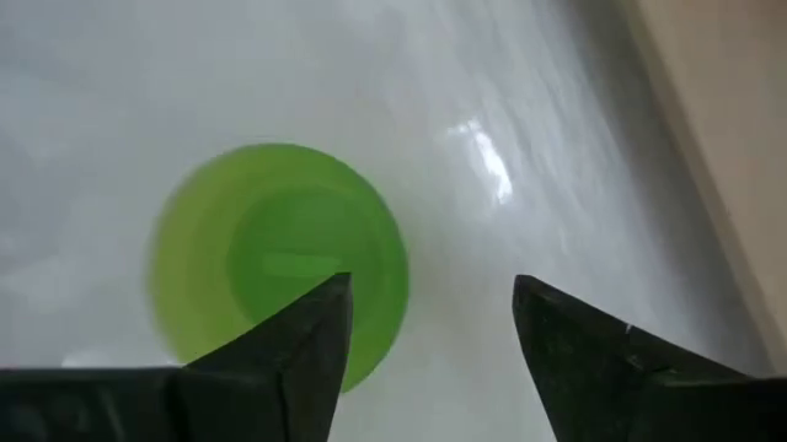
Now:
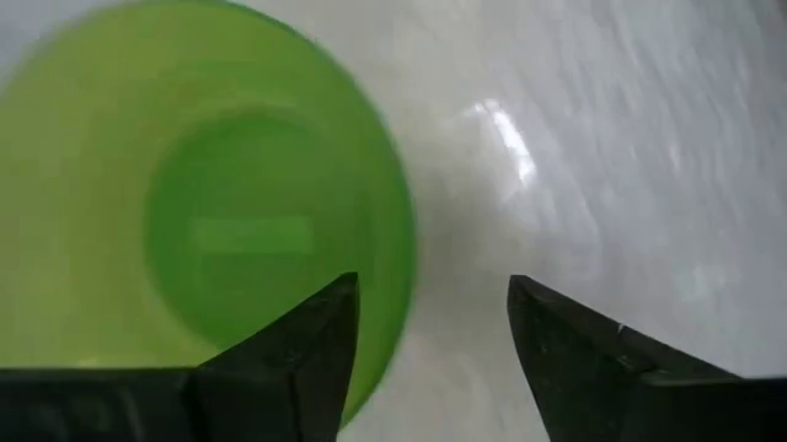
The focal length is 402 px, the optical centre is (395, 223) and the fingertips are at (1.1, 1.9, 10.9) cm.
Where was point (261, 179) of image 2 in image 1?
[306, 231]
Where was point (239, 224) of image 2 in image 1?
[290, 259]
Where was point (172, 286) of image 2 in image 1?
[246, 299]
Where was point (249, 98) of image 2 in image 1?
[294, 181]
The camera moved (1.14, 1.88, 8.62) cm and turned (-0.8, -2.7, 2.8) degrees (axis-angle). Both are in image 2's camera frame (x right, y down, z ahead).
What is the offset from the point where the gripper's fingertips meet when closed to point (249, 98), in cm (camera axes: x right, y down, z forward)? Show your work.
Match in image 1: (294, 181)
Lens distortion: small
With the camera's turn undone = (294, 181) rotated by (0.8, 2.7, -2.8) degrees = (312, 180)
Shift in y = 180 − 98 = 82 px
Pixels from centre = 180 − 223 = -43 px
Depth = (focal length × move down − pixels from centre × move ahead) / shift = (402 × 1.88 − (-43) × 8.62) / 82 = (755.76 − (-370.66)) / 82 = 1126.42 / 82 = 13.7 cm
Right of the camera = (x − centre x) × depth / focal length = (249 − 395) × 13.7 / 402 = -5.0 cm
Down from the camera = (y − centre y) × depth / focal length = (98 − 223) × 13.7 / 402 = -4.3 cm
Offset = (right, down, depth) − fingertips = (-5.0, -4.3, 13.7) − (1.1, 1.9, 10.9) = (-6.1, -6.2, 2.8) cm
Would closing now pinch that exact spot? no
